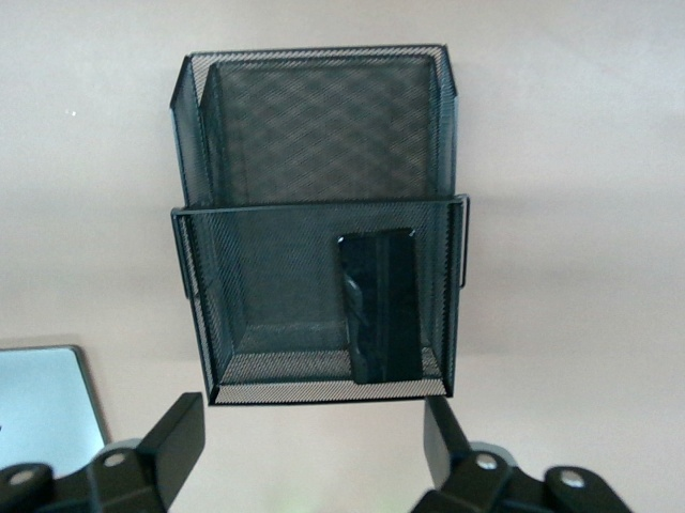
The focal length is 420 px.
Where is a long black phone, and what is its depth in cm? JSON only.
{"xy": [379, 310], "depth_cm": 39.4}
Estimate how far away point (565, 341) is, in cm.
56.2
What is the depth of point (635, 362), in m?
0.574
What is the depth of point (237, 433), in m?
0.607
